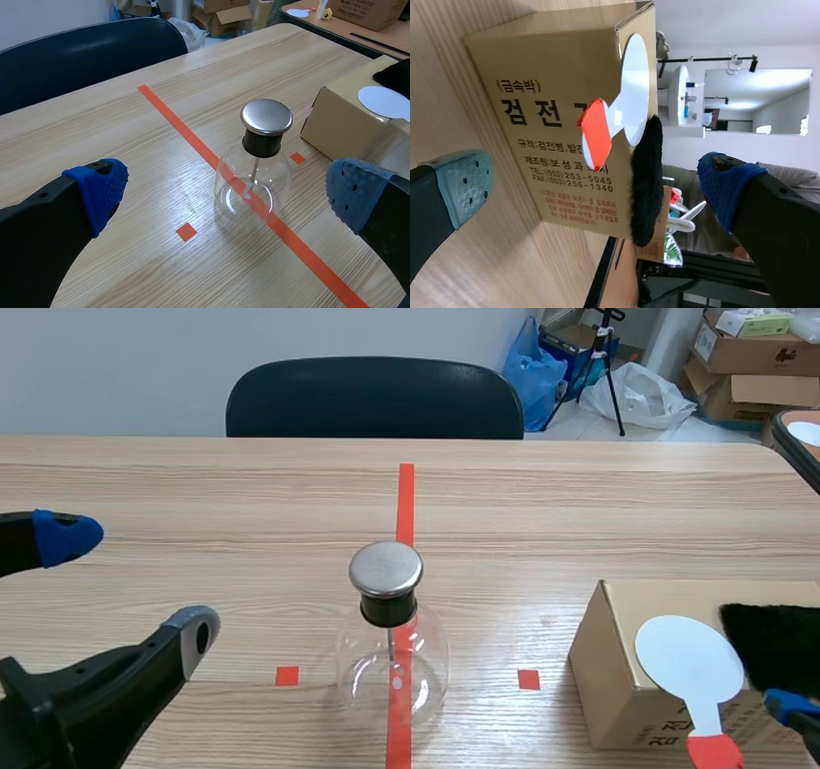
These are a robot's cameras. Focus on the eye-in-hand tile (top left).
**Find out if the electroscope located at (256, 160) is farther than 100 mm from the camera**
Yes

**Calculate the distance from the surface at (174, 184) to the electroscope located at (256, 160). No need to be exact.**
152 mm

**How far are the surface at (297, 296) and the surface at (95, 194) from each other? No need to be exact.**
275 mm

